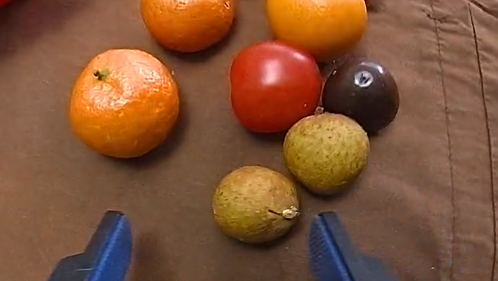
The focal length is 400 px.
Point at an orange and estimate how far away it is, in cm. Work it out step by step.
Pixel: (125, 94)
Opposite edges: (100, 152), (149, 54)
Span in the image = √((149 − 100)² + (152 − 54)²) = 110 px
Real span ≈ 3.9 cm
Distance from the camera = focal length × real span / span in the image = 400 × 3.9 / 110 = 14.2 cm
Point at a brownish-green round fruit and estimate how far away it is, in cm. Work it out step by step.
Pixel: (255, 202)
Opposite edges: (212, 204), (298, 204)
Span in the image = 298 − 212 = 86 px
Real span ≈ 2.8 cm
Distance from the camera = focal length × real span / span in the image = 400 × 2.8 / 86 = 13.0 cm
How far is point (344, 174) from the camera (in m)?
0.12
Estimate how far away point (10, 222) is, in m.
0.15
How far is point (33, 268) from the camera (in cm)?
14.1
